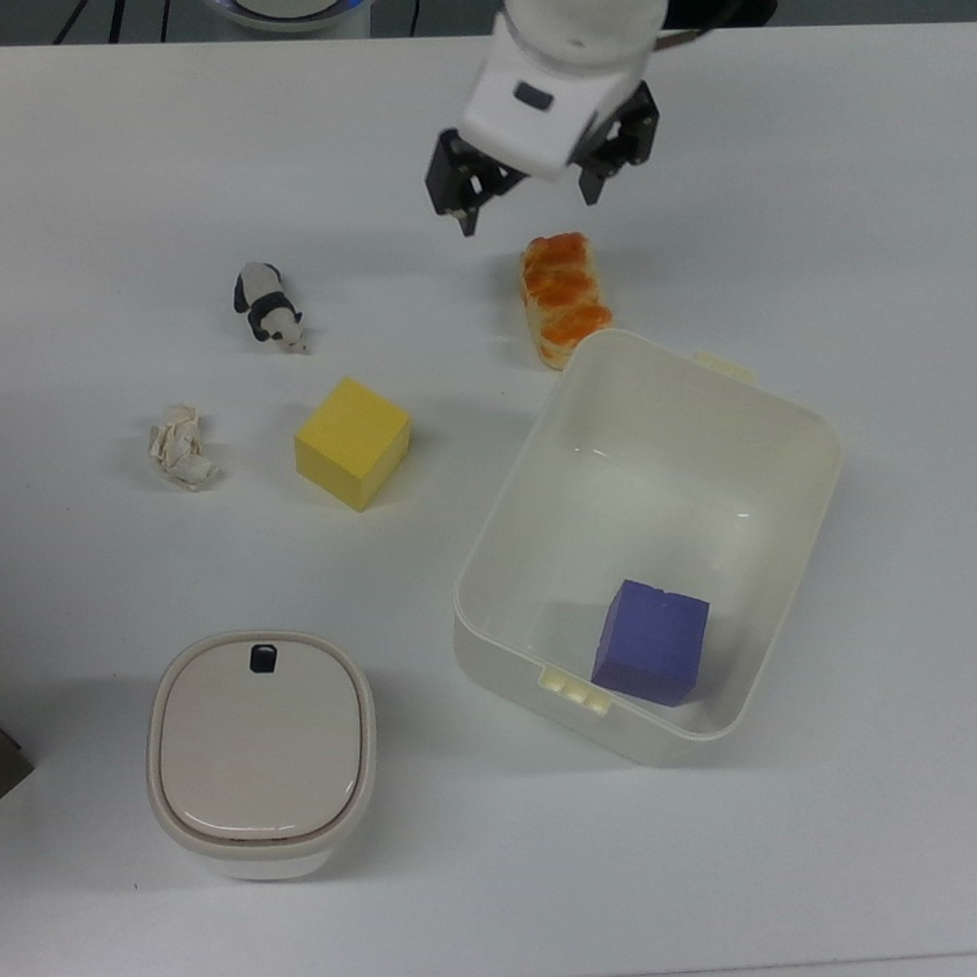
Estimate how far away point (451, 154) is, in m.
0.763
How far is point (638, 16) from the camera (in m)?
0.622
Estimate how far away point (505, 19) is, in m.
0.667
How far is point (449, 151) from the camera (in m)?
0.765
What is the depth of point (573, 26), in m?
0.626
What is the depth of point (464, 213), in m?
0.835
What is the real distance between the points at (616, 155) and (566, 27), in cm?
20.6
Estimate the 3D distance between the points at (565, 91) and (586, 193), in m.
0.216
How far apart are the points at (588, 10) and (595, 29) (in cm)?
1.8
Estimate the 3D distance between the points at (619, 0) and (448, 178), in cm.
19.8
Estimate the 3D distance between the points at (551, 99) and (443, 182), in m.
0.140
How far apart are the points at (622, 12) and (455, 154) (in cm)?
17.2
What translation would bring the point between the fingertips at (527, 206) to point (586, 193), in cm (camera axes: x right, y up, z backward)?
4.3, 1.0, 0.0
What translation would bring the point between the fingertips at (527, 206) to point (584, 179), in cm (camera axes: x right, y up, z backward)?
4.0, 1.9, 0.3
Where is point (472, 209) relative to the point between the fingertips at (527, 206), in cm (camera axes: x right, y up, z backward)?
-4.2, -1.2, 4.3
